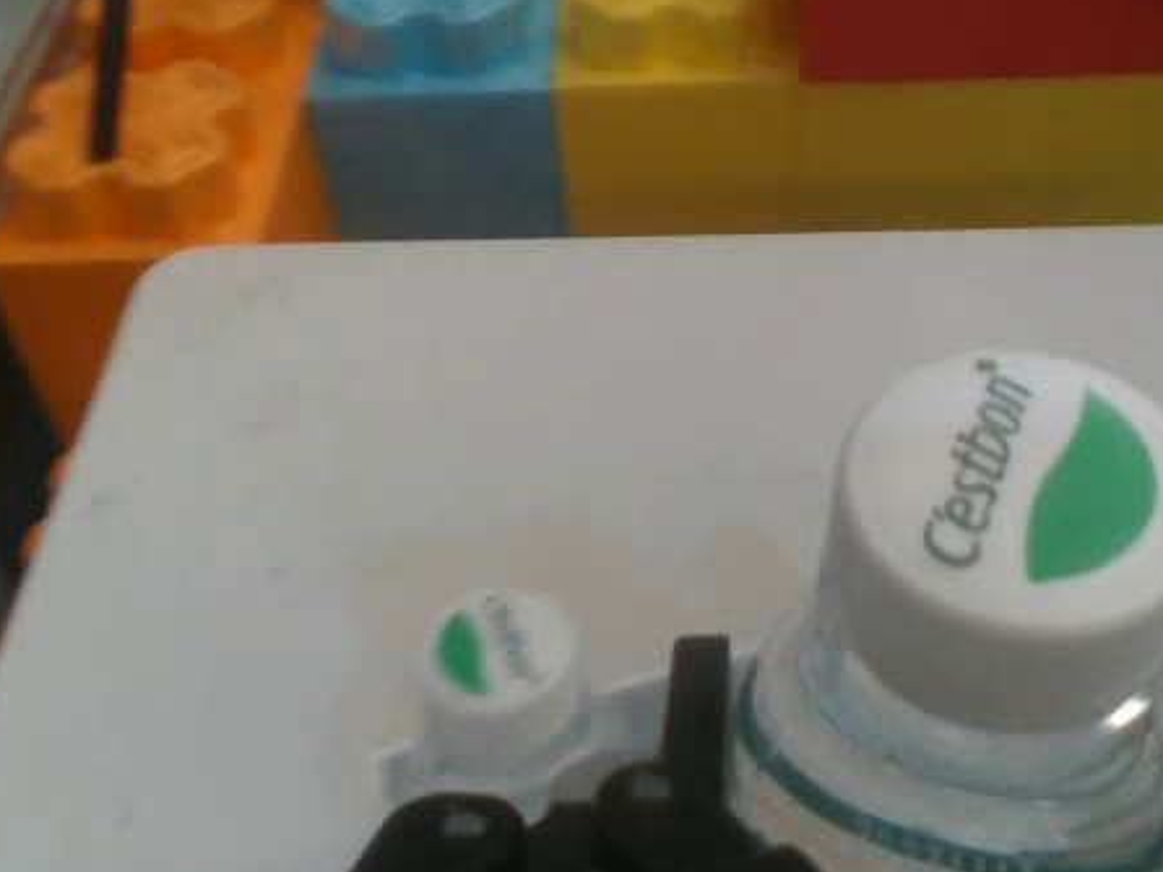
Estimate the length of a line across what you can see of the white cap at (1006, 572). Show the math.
Actual span ~ 3.6 cm
Edge pixels: (969, 722), (1059, 361)
Span in pixels = sqrt((1059 - 969)**2 + (722 - 361)**2) = 372 px
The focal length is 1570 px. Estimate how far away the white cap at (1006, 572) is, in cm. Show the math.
Distance = focal length * actual span / span in pixels = 1570 * 3.6 / 372 = 15.2 cm
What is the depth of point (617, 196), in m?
0.973
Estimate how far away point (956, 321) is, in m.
0.634
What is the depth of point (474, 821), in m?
0.131
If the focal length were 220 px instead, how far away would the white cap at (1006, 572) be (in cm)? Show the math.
Distance = focal length * actual span / span in pixels = 220 * 3.6 / 372 = 2.1 cm
